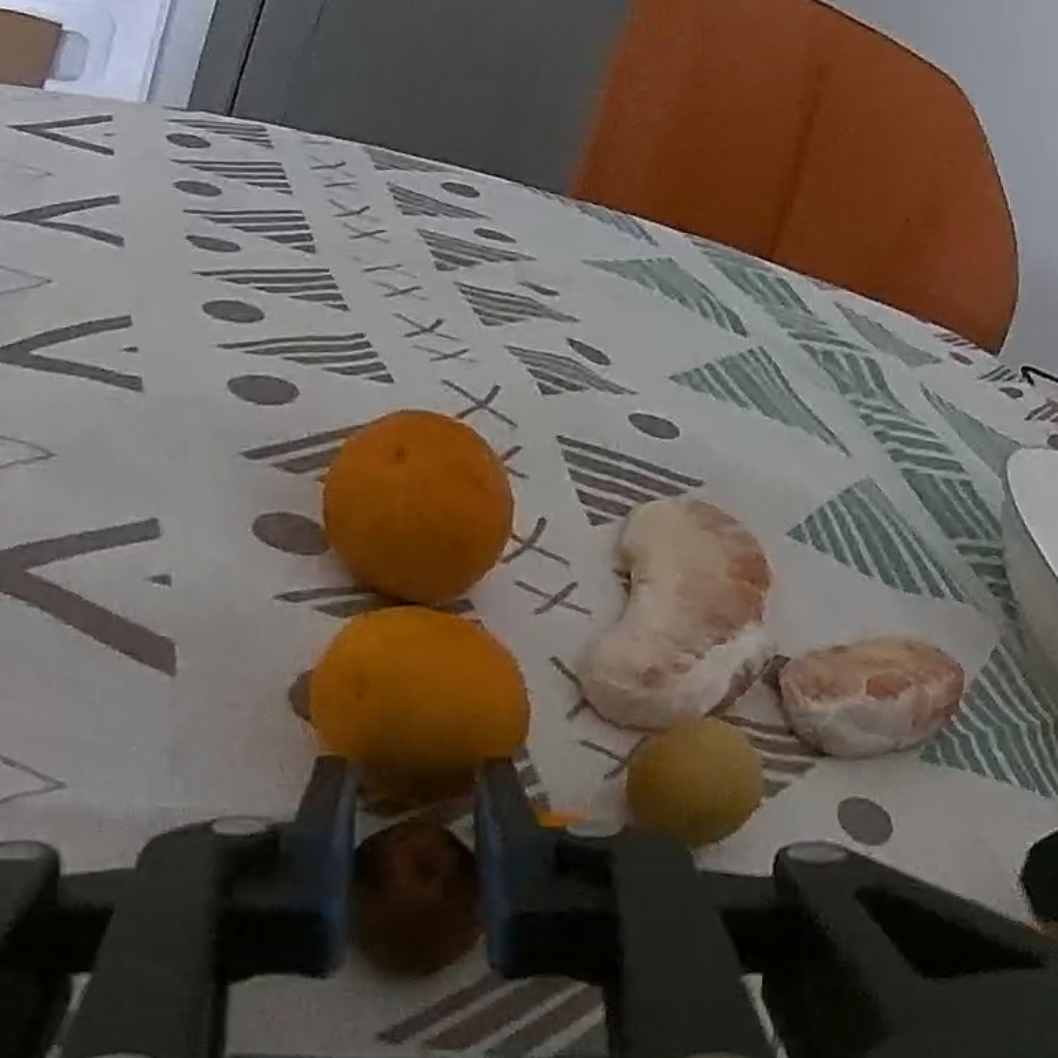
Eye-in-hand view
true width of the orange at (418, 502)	4.2 cm
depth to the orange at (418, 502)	21.6 cm
